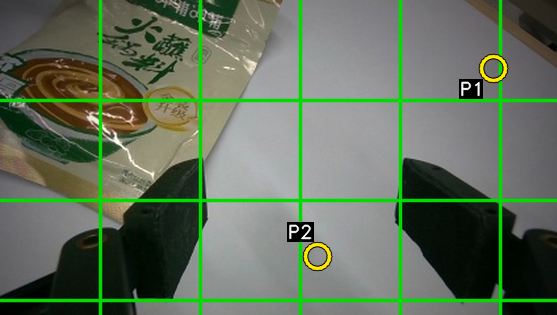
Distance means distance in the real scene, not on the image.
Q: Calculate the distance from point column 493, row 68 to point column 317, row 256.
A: 25.3 cm
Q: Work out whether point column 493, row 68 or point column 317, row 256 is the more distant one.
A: Point column 493, row 68
